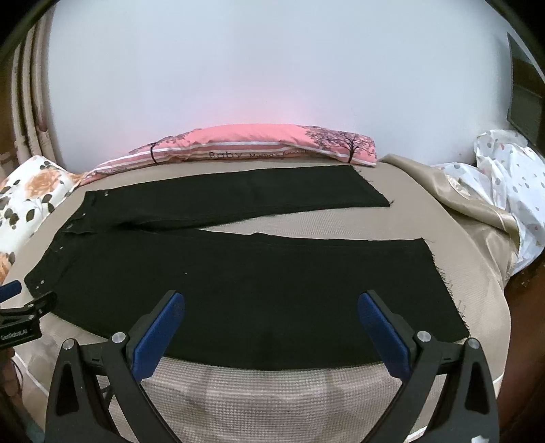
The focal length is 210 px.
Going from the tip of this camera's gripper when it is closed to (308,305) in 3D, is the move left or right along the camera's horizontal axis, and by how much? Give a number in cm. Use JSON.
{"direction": "right", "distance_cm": 4.3}

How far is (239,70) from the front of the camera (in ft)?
1.74

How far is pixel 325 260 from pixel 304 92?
570 millimetres

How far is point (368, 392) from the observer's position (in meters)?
0.16

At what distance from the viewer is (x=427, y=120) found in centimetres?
56.1

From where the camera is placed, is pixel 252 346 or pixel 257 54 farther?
pixel 257 54

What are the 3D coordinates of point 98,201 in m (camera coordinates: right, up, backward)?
(-0.442, 0.077, -0.401)

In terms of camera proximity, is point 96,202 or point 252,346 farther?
point 96,202

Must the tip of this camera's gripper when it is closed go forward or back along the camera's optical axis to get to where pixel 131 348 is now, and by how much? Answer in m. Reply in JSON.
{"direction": "back", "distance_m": 0.067}

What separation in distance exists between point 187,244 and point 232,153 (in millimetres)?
335

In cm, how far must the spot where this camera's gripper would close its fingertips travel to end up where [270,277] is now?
14.0

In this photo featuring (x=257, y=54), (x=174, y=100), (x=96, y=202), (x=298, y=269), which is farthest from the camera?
(x=174, y=100)

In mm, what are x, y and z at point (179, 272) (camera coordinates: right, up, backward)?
(-128, -56, -269)

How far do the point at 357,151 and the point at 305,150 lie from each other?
5.91 inches

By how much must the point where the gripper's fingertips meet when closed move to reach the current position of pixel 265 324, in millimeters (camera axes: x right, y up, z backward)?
(-7, -68, -91)

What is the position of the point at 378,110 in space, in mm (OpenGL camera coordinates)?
(377, 425, -580)

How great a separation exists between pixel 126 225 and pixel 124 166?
381 millimetres

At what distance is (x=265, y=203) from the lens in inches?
15.77

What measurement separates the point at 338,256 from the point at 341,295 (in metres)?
0.07

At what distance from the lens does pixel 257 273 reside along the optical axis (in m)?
0.27

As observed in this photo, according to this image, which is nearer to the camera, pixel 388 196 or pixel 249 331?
pixel 249 331

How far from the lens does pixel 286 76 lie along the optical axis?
1.762 feet

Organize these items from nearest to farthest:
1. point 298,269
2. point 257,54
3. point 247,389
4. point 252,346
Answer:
point 247,389
point 252,346
point 298,269
point 257,54

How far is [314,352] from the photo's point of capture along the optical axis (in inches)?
7.76

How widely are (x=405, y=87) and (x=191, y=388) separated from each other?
0.93 meters

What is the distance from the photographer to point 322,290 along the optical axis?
25.2 cm

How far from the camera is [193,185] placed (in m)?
0.46
